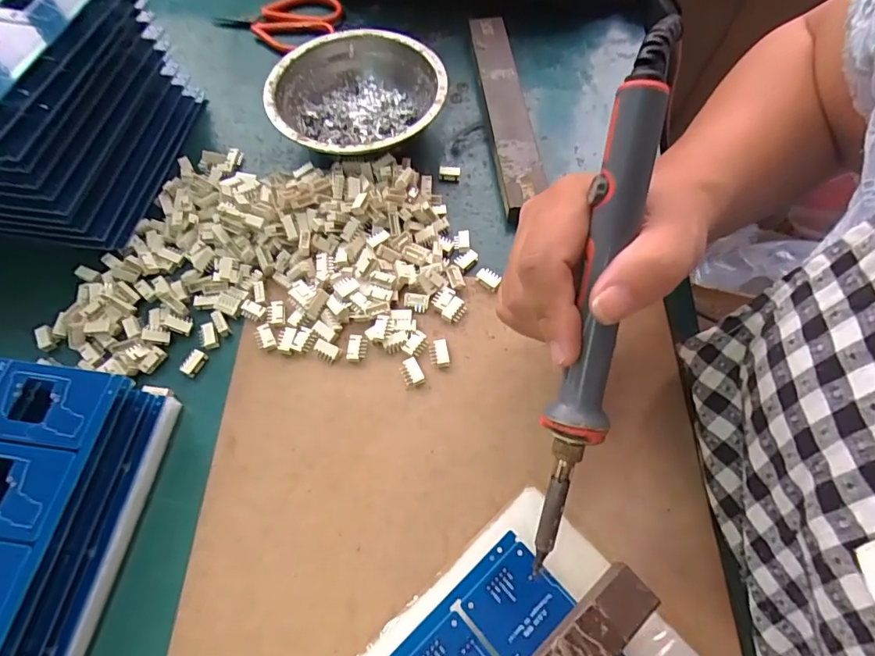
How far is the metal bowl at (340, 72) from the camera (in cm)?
36.5
